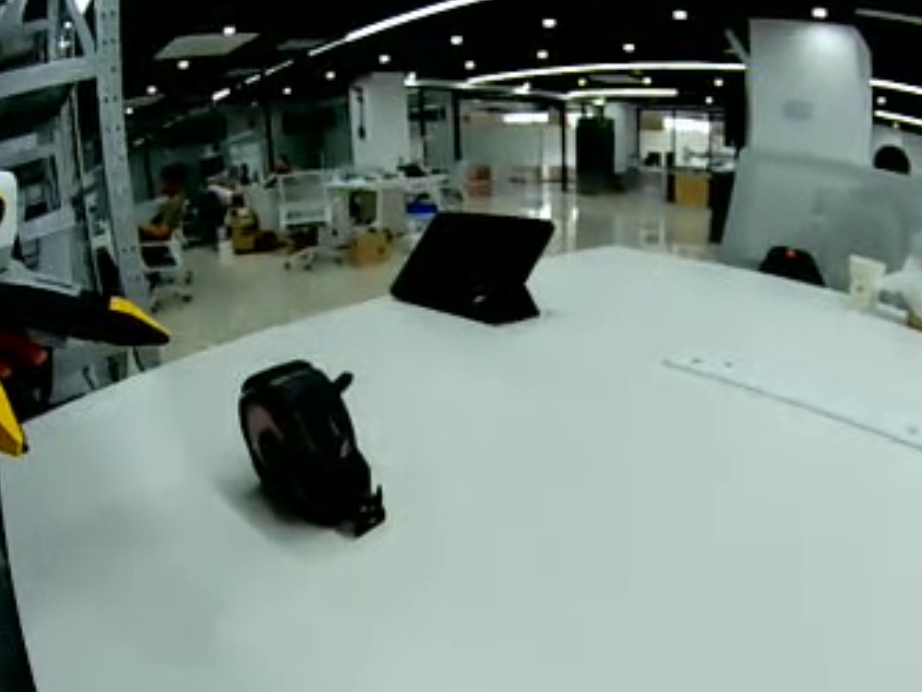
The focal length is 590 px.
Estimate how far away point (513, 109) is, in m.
4.707
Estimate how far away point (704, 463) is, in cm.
38.6
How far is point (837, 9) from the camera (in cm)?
311.4
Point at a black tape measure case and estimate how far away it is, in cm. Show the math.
Location: (300, 438)
Edge pixels: (285, 362), (327, 523)
Apparent span = √((327 − 285)² + (523 − 362)²) = 166 px
Actual span ≈ 9.6 cm
Depth = focal length × actual span / apparent span = 590 × 9.6 / 166 = 34.1 cm
